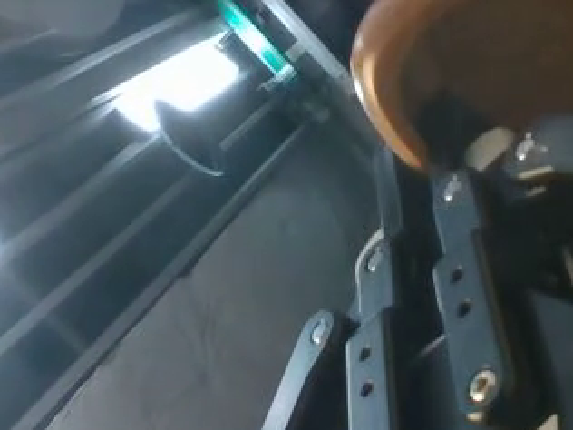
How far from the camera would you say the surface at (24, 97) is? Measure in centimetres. Its depth is about 306.5 centimetres.
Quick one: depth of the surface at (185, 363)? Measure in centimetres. I'd estimate 297.7 centimetres.
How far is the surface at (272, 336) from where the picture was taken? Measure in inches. Depth: 133.1 inches.
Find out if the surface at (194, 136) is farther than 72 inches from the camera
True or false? True
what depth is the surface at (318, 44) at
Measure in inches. Close to 171.7 inches.
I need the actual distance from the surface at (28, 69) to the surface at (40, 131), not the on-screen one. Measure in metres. About 0.341 metres apart.
